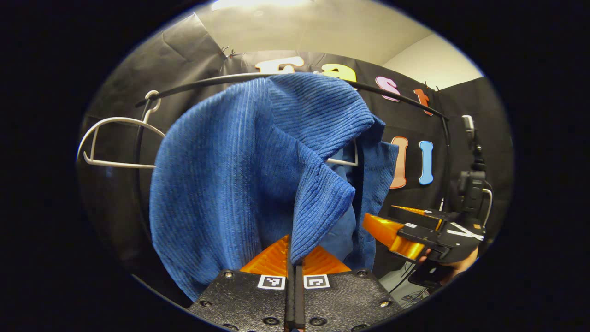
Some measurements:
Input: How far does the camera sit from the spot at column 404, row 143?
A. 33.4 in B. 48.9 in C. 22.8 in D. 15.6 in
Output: C
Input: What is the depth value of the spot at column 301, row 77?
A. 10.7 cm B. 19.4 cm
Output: A
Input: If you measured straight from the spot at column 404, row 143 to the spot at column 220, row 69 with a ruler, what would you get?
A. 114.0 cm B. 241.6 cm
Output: A
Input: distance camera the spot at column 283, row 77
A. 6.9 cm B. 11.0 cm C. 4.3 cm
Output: B
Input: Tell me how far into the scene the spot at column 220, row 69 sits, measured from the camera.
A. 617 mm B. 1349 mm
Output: A
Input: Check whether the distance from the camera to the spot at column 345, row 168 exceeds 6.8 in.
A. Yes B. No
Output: A
